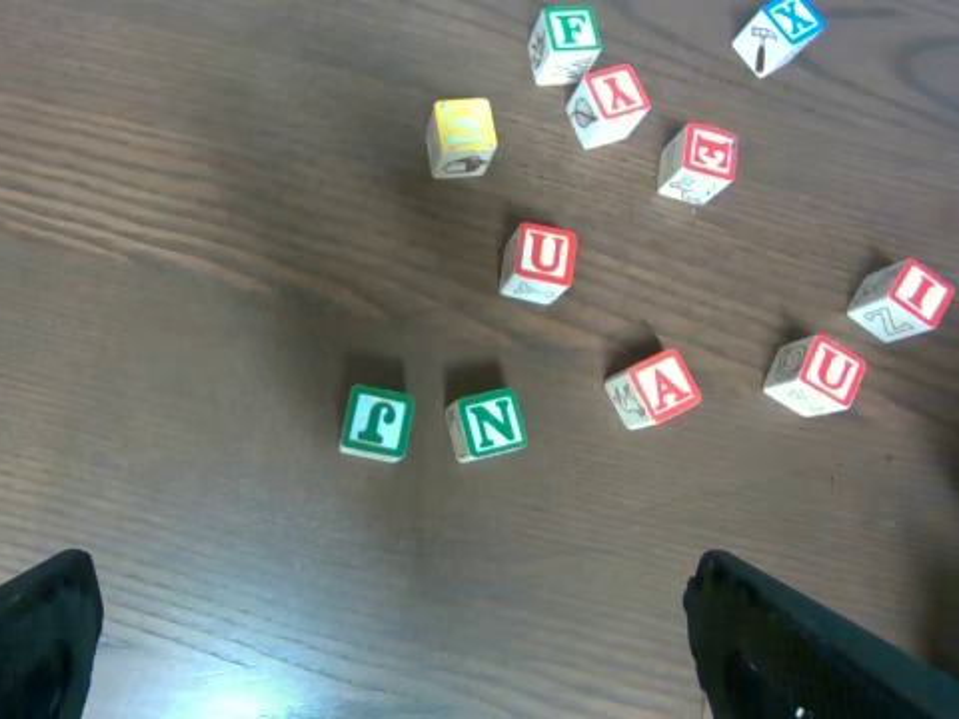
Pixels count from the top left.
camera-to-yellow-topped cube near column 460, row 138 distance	34.6 cm
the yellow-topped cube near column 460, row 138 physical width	3.6 cm
